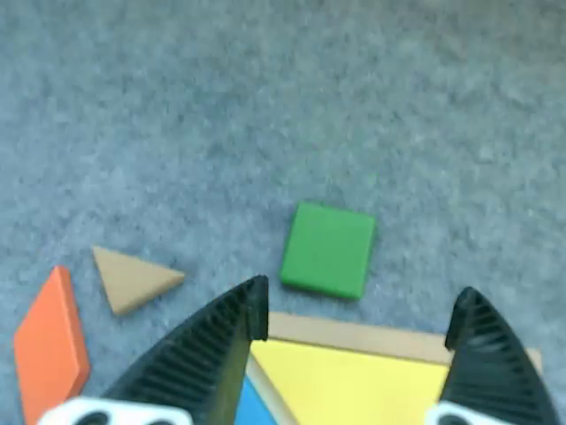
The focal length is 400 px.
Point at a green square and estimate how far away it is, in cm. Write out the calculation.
Pixel: (329, 243)
Opposite edges: (287, 242), (369, 258)
Apparent size = sqrt((369 - 287)^2 + (258 - 242)^2) = 84 px
True size ≈ 3.5 cm
Distance = focal length * true size / apparent size = 400 * 3.5 / 84 = 16.7 cm
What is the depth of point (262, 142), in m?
0.199
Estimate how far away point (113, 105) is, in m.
0.216
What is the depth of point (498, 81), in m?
0.197
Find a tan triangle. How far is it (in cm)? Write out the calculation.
Pixel: (133, 281)
Opposite edges: (123, 313), (139, 258)
Apparent size = sqrt((139 - 123)^2 + (313 - 258)^2) = 57 px
True size ≈ 2.4 cm
Distance = focal length * true size / apparent size = 400 * 2.4 / 57 = 16.8 cm
